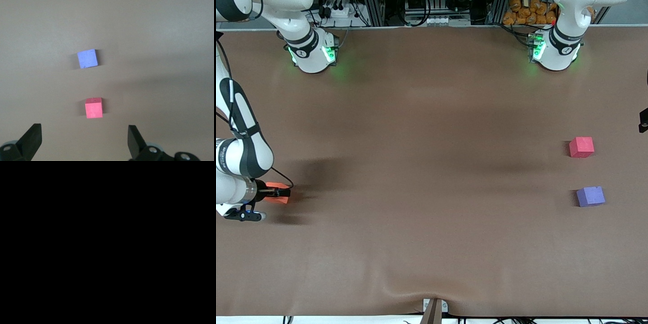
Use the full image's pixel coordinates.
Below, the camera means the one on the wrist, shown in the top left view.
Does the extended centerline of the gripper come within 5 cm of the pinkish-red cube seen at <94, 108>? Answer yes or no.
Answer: No
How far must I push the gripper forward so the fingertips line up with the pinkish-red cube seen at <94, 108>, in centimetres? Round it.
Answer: 38
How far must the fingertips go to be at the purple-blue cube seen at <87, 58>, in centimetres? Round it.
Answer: 37
